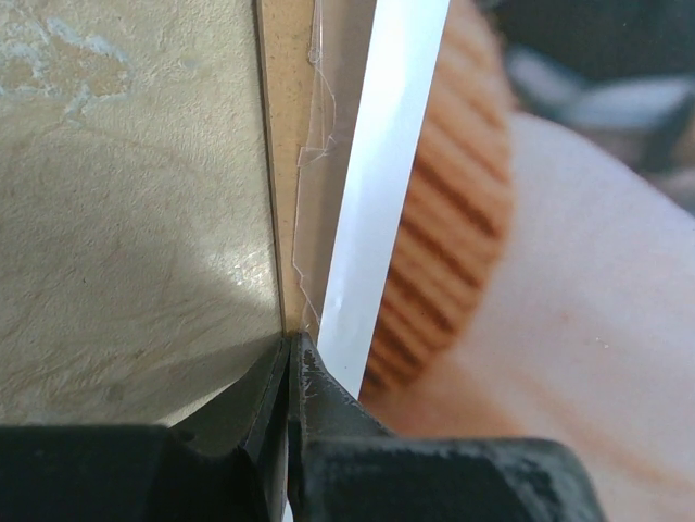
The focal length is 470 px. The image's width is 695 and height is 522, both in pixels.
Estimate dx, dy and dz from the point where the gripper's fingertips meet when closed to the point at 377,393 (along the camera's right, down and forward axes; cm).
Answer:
(2.8, 1.8, 1.1)

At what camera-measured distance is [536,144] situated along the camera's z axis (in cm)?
14.2

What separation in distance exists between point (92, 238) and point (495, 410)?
0.15 metres

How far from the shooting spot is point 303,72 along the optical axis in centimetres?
11.8

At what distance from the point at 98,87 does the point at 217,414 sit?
0.232ft

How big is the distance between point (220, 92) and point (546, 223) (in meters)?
0.10

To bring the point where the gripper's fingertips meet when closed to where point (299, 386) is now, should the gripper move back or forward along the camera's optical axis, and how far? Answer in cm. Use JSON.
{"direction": "back", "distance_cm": 5.0}

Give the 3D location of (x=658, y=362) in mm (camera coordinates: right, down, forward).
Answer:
(117, 38, 182)

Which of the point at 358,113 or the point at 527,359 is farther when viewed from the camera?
the point at 527,359

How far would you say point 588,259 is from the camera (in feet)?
0.52

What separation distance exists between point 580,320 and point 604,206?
1.59 inches

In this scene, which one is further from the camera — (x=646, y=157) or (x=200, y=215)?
(x=646, y=157)

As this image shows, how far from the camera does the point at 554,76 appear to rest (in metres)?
0.14

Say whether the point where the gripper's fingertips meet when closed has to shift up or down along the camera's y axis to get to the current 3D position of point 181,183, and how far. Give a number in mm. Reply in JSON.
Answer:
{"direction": "up", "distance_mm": 45}

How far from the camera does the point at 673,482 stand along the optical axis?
20.9 centimetres

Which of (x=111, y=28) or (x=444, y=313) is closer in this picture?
(x=111, y=28)

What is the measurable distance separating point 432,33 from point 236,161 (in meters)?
0.06

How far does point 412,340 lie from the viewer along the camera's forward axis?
15.5cm

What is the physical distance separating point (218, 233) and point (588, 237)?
11.7 centimetres

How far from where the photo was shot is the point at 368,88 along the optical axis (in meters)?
0.12

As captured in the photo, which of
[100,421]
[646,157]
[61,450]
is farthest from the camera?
[646,157]

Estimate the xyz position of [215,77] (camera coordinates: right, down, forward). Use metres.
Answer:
(-0.031, -0.043, 0.108)

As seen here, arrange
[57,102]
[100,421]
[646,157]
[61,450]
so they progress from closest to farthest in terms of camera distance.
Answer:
[61,450]
[57,102]
[100,421]
[646,157]

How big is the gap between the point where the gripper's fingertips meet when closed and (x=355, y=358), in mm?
21

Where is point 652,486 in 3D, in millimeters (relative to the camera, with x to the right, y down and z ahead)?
(131, 97, 208)

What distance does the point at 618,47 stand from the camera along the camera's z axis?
0.455ft

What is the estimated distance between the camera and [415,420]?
0.17m
